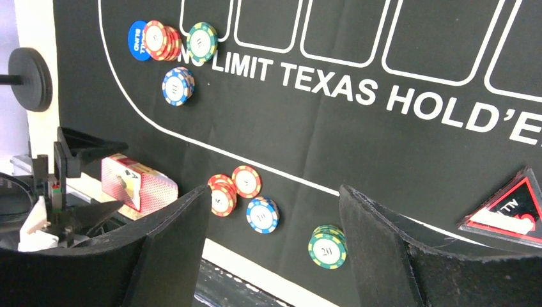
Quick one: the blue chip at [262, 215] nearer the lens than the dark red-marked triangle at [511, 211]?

No.

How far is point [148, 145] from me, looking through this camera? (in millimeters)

397 millimeters.

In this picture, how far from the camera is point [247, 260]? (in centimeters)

36.0 centimeters.

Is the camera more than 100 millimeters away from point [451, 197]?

Yes.

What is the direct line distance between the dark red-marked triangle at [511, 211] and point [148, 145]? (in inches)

16.3 inches.

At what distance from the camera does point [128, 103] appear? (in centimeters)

39.8 centimeters.

